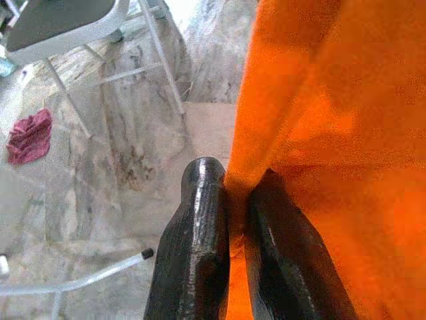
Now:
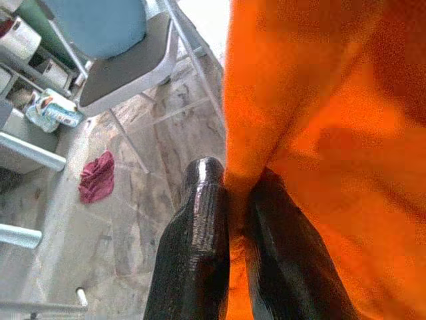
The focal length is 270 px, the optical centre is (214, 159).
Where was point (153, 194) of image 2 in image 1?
[94, 160]
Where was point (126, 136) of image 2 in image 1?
[68, 94]
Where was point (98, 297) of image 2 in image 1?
[23, 264]
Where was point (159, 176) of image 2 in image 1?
[102, 141]
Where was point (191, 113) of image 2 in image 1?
[142, 78]
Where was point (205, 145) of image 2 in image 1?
[154, 113]
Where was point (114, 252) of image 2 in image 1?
[45, 218]
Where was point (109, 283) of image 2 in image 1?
[37, 250]
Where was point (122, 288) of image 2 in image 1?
[51, 255]
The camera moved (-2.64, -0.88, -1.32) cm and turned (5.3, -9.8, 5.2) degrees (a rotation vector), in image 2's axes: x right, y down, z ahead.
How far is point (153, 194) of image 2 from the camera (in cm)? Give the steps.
In image 1: (94, 160)
Lens distortion: small
With the camera's turn undone = (94, 160) rotated by (-5.3, 9.8, -5.2) degrees = (147, 193)
Shift in x = 147 - 153 = -6 px, too small to triangulate
Depth ≈ 112.0 cm
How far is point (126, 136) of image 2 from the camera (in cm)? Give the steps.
In image 1: (68, 94)
Lens distortion: small
With the camera's turn undone = (68, 94) rotated by (-5.3, 9.8, -5.2) degrees = (121, 134)
Shift in x = 121 - 126 = -5 px, too small to triangulate
Depth ≈ 113.3 cm
